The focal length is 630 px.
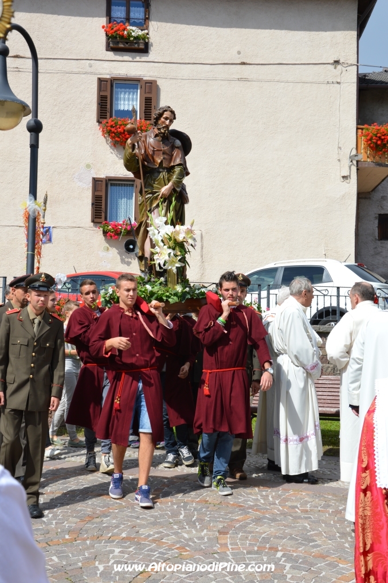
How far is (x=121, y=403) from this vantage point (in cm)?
575

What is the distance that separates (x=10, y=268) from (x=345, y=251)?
9634 mm

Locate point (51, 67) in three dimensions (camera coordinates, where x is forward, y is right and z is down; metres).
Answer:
(18.22, -4.09, -6.46)

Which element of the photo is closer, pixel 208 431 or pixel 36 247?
pixel 208 431

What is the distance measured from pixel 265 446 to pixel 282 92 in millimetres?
13654

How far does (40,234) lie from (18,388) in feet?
11.9

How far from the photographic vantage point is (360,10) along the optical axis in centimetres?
1891

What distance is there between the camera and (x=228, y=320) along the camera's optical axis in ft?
20.5

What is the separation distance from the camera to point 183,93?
18438 mm

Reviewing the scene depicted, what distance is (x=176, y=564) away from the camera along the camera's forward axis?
4.25 m

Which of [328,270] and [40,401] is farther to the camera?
[328,270]

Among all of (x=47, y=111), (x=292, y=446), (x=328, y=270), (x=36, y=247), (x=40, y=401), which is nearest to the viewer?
(x=40, y=401)

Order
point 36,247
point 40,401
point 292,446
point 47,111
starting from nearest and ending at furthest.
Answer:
point 40,401 → point 292,446 → point 36,247 → point 47,111

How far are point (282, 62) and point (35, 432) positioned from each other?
51.5 ft

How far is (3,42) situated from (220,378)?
429cm

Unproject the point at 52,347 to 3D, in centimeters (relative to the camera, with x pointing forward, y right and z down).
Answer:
(569, -127, 51)

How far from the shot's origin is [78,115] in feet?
60.2

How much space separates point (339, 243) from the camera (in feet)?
59.8

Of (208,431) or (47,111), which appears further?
(47,111)

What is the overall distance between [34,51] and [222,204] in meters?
11.2

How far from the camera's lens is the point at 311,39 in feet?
60.6

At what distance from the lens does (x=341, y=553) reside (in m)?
4.47

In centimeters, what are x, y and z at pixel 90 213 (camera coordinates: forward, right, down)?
(1833, -299, -225)
